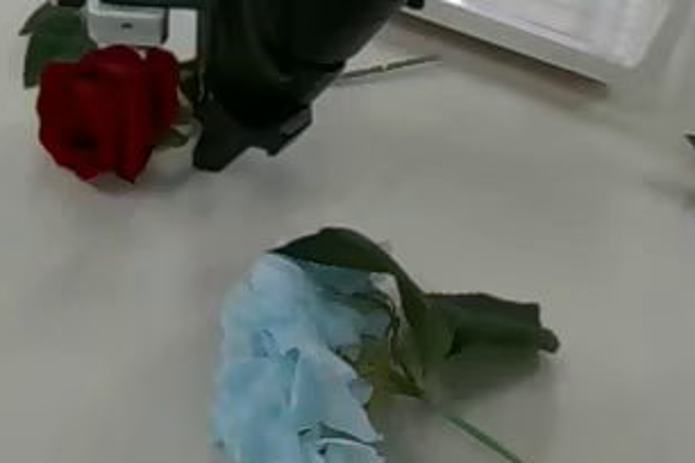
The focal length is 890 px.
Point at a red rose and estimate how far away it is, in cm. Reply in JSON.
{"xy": [105, 110], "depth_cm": 50.5}
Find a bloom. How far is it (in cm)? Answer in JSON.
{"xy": [287, 386], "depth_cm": 38.6}
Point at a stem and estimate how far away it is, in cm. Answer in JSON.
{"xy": [457, 423], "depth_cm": 46.3}
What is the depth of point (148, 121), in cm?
52.5
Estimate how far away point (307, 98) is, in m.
0.496
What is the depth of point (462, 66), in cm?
71.1
